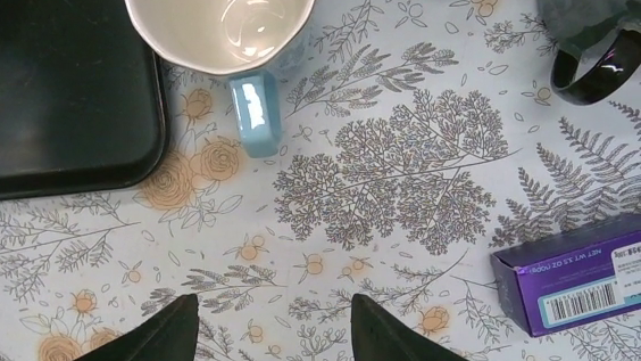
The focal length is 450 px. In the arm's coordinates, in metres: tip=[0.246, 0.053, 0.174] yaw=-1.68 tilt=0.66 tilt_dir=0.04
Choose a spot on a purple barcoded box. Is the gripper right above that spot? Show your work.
Purple barcoded box: at (571, 279)
Spot straight below the gripper: (305, 221)
Offset right in the picture ≈ 0.158 m
Offset up in the picture ≈ -0.025 m
Picture right, in the arm's axes = (cos(yaw), sin(yaw)) = (cos(-1.68), sin(-1.68)) = (-0.109, -0.994)
Picture up, in the arm's axes = (-sin(yaw), cos(yaw)) = (0.994, -0.109)
Move = offset right × picture right + offset up × picture up = 0.158 × (-0.109, -0.994) + (-0.025) × (0.994, -0.109) = (-0.042, -0.154) m
Goal = tip + move = (0.246, 0.053) + (-0.042, -0.154) = (0.204, -0.101) m
Length of the move = √((-0.042)² + (-0.154)²) = 0.160 m
Lined up (within 0.02 m)? 0.160 ≥ 0.02, so no
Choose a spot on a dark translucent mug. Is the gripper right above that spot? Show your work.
Dark translucent mug: at (587, 3)
Spot straight below the gripper: (305, 221)
Offset right in the picture ≈ 0.143 m
Offset up in the picture ≈ 0.119 m
Picture right, in the arm's axes = (cos(yaw), sin(yaw)) = (cos(-1.68), sin(-1.68)) = (-0.109, -0.994)
Picture up, in the arm's axes = (-sin(yaw), cos(yaw)) = (0.994, -0.109)
Move = offset right × picture right + offset up × picture up = 0.143 × (-0.109, -0.994) + 0.119 × (0.994, -0.109) = (0.103, -0.155) m
Goal = tip + move = (0.246, 0.053) + (0.103, -0.155) = (0.349, -0.102) m
Length of the move = √(0.103² + (-0.155)²) = 0.186 m
Lined up (within 0.02 m)? 0.186 ≥ 0.02, so no
